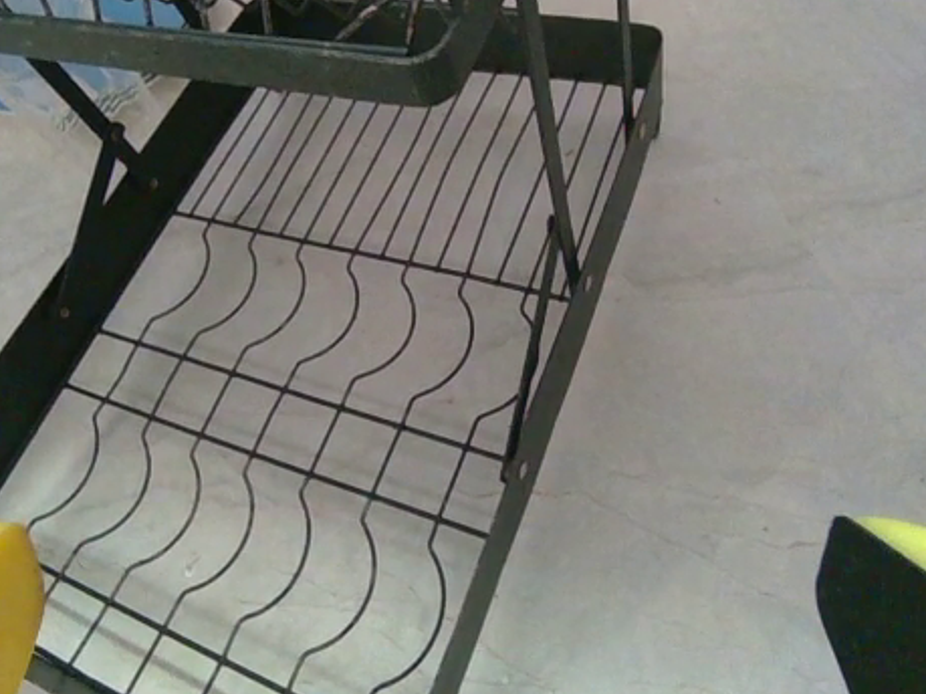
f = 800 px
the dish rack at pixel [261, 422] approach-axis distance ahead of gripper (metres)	0.290
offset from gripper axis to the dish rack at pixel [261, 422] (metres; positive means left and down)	(+0.090, +0.204)
